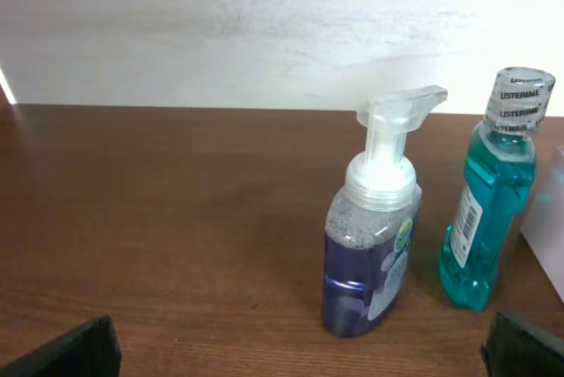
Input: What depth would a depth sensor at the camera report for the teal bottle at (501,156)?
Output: That's 232 mm.
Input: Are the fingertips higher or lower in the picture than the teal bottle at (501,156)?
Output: The fingertips are lower in the picture.
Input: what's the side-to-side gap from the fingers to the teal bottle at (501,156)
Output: 120 mm right, approximately.
